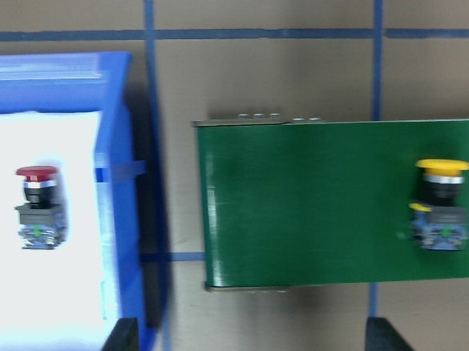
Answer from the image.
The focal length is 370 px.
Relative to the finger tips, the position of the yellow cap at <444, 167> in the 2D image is higher.
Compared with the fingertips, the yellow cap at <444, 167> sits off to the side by 18 centimeters to the right.
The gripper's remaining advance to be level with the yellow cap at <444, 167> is 18 centimeters.
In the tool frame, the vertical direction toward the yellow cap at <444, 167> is up.
